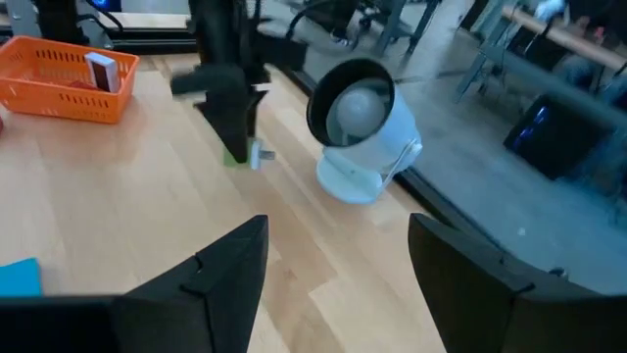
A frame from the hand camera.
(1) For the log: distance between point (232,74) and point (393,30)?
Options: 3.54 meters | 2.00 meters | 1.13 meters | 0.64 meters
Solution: 3.54 meters
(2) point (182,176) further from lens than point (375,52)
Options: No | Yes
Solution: No
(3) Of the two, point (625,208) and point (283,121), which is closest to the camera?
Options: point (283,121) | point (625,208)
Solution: point (283,121)
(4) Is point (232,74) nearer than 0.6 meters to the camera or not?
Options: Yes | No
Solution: Yes
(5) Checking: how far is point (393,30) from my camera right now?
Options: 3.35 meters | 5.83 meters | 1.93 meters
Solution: 3.35 meters
